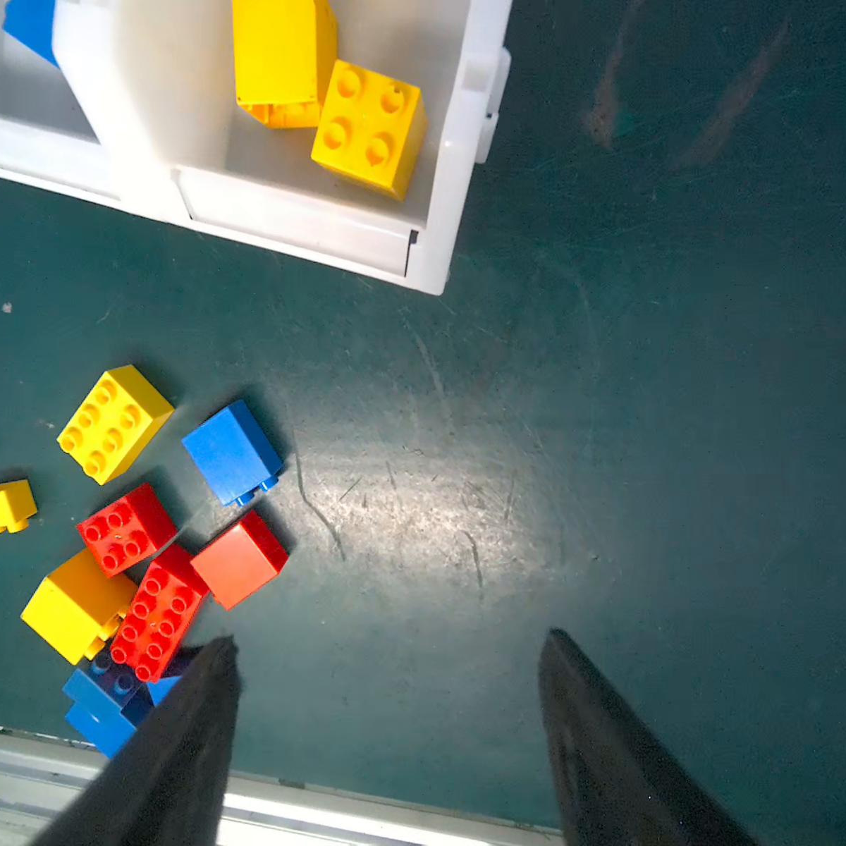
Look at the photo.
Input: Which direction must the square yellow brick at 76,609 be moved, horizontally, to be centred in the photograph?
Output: right
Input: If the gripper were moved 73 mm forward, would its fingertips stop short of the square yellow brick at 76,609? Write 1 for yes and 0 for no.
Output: 1
